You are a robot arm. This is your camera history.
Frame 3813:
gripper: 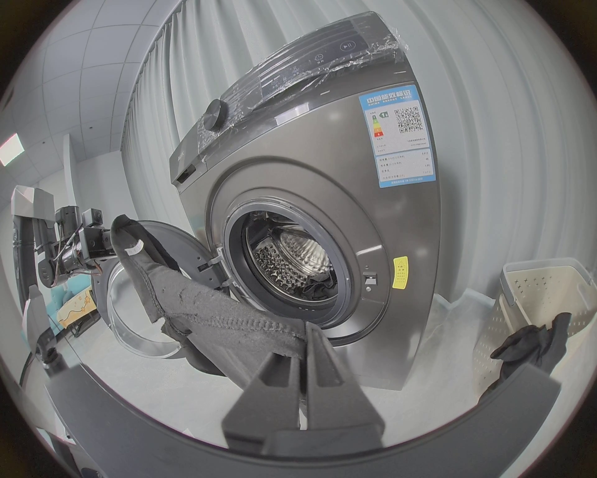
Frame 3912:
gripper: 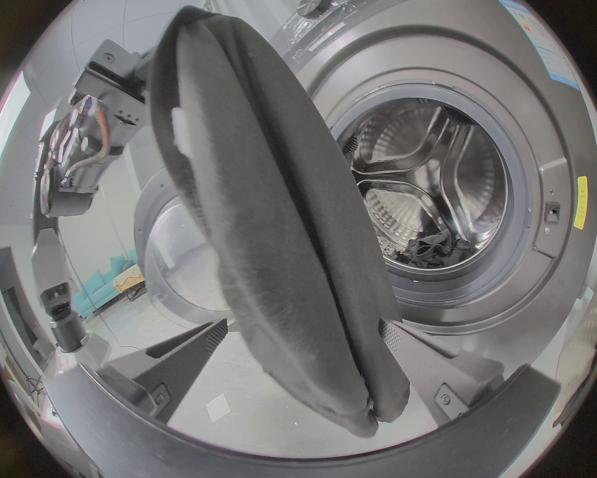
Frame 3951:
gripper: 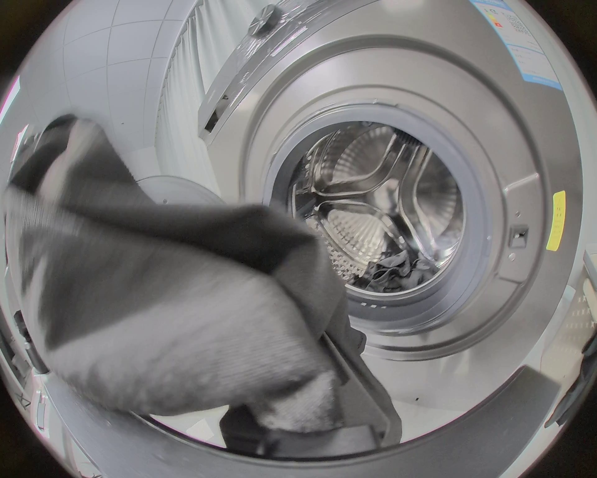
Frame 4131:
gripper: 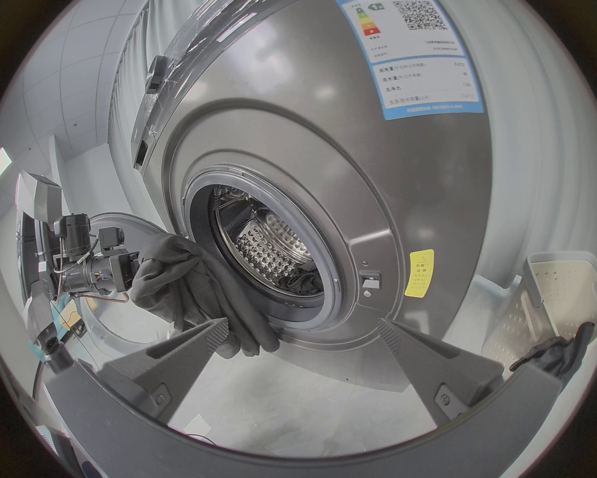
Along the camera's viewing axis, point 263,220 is 24.0 inches out.
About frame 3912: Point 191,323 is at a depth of 13.8 inches.
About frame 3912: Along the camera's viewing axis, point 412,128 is 12.8 inches out.
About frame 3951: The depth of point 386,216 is 16.6 inches.
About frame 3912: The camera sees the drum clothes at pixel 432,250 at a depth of 10.5 inches.
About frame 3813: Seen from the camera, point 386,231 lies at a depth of 7.7 inches.
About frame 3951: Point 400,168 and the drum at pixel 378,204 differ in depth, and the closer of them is point 400,168.
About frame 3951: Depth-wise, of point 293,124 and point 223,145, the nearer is point 293,124.
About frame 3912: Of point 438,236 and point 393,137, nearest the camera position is point 438,236.
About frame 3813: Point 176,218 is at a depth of 55.4 inches.
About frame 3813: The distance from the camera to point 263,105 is 7.3 inches.
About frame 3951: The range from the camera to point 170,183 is 9.8 inches.
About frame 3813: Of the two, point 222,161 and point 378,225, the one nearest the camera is point 378,225.
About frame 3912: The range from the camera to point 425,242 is 12.3 inches.
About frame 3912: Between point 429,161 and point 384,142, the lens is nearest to point 429,161.
